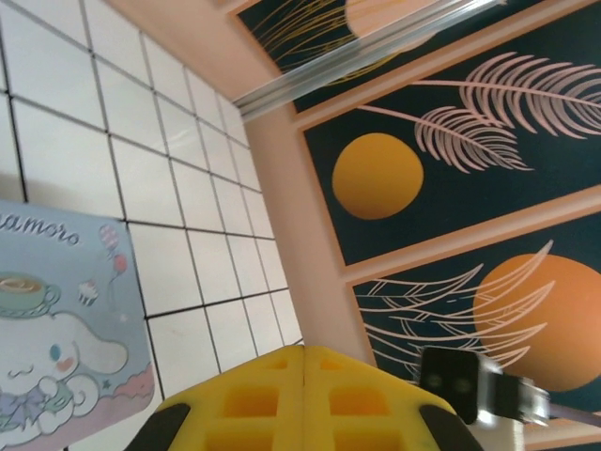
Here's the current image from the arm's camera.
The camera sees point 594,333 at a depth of 0.608 metres.
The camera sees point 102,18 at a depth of 0.453 metres.
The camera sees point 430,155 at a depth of 0.718 metres.
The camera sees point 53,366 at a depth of 0.189 metres.
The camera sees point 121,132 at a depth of 0.416 metres.
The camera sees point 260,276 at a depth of 0.632 metres.
